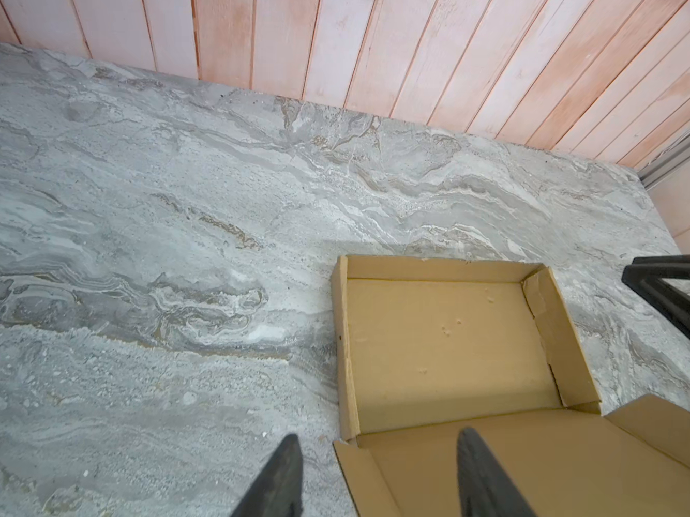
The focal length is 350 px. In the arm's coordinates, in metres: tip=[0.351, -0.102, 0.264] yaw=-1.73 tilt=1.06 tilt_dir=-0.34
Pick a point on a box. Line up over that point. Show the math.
Box: pixel (460, 352)
Going straight down, the gripper lands at: (280, 478)
Gap right in the image ≈ 0.189 m
Gap up in the image ≈ 0.118 m
Image right, in the arm's axes = (cos(yaw), sin(yaw)) = (cos(-1.73), sin(-1.73)) = (-0.159, -0.987)
Image up, in the arm's axes = (-sin(yaw), cos(yaw)) = (0.987, -0.159)
Move = gap right × image right + gap up × image up = 0.189 × (-0.159, -0.987) + 0.118 × (0.987, -0.159) = (0.086, -0.205) m
New position = tip + move = (0.351, -0.102) + (0.086, -0.205) = (0.437, -0.307) m
Distance to move = √(0.086² + (-0.205)²) = 0.222 m
Lined up before the move (within 0.02 m)? 0.222 ≥ 0.02, so no
